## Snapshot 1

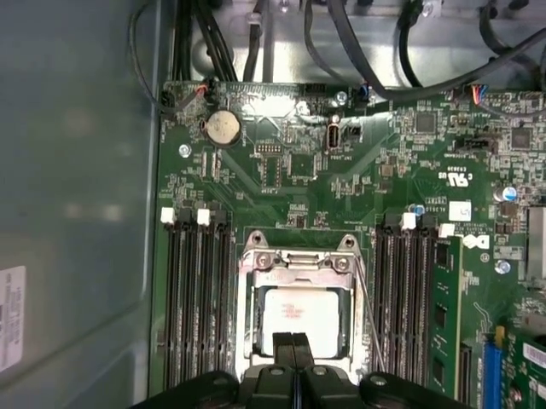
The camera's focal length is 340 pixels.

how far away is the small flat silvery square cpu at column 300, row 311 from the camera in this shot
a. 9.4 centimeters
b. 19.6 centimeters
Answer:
b.
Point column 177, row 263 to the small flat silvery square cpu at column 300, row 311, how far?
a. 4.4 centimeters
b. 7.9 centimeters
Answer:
b.
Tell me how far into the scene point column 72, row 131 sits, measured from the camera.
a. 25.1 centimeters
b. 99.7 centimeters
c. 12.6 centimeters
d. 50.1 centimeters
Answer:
c.
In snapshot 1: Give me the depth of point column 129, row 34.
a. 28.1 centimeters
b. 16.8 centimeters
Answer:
b.
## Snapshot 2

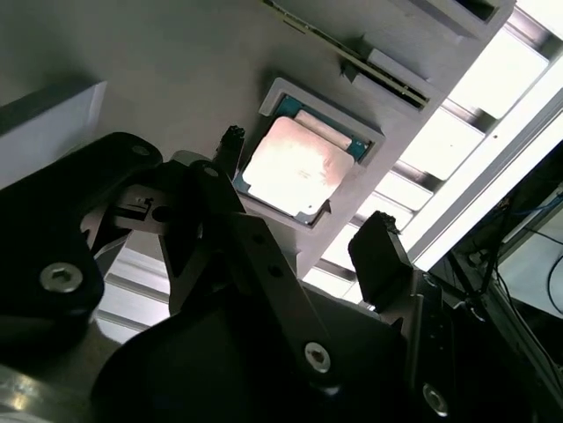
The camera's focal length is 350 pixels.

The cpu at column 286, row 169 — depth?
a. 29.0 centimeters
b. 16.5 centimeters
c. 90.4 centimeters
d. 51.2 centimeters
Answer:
b.
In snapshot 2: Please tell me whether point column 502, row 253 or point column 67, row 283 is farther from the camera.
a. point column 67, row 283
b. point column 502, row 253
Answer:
b.
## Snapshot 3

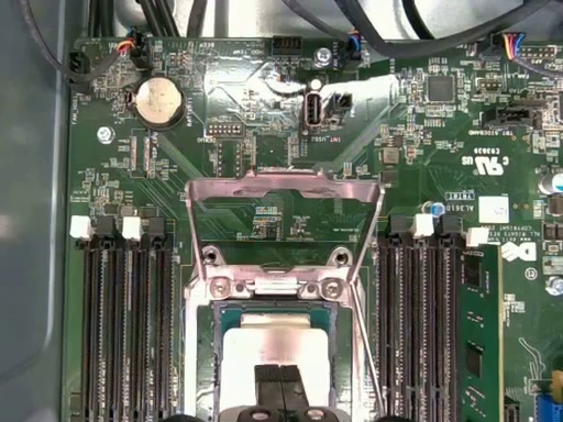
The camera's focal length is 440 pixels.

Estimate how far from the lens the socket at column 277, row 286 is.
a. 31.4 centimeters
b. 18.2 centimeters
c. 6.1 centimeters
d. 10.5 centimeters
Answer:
b.
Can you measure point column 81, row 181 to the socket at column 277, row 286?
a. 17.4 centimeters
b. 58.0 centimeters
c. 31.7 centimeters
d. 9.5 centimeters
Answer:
d.
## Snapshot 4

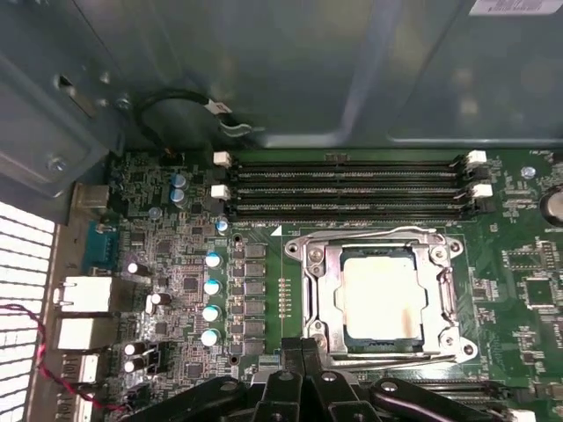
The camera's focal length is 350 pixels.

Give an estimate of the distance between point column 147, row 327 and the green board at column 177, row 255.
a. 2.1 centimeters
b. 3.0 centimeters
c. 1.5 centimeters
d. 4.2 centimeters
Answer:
d.
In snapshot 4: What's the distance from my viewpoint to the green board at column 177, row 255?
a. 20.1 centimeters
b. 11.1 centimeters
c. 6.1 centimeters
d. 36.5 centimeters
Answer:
a.
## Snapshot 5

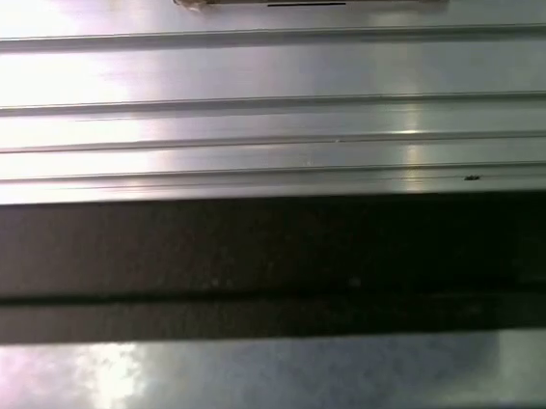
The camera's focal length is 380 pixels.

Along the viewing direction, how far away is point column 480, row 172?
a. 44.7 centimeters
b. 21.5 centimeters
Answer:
b.
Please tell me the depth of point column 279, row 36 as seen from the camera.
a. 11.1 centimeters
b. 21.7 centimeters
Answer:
b.
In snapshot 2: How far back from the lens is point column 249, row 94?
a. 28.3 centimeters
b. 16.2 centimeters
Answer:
b.
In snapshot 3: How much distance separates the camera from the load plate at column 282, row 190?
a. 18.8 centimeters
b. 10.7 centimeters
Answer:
a.
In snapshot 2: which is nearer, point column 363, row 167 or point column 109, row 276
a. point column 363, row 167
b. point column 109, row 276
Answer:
a.
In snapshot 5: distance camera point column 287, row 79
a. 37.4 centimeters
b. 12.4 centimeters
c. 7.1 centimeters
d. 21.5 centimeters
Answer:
d.
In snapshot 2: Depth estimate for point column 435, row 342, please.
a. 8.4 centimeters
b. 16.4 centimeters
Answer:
a.
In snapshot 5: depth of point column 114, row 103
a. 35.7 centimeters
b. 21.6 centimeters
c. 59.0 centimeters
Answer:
b.
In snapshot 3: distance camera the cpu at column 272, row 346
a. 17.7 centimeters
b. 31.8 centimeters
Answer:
a.
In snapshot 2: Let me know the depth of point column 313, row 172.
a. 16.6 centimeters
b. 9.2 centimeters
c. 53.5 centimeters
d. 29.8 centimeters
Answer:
a.
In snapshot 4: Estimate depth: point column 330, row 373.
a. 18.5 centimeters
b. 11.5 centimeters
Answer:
b.
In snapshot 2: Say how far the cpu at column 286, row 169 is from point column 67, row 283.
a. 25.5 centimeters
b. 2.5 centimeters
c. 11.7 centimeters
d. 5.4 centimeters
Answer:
c.
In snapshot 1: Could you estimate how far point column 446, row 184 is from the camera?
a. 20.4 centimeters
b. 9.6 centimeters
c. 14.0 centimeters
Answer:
a.
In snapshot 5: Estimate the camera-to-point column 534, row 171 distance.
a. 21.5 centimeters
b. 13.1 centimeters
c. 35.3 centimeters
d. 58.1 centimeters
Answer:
a.
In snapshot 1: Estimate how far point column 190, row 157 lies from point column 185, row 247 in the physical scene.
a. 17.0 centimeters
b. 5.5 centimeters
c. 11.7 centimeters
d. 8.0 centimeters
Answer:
b.
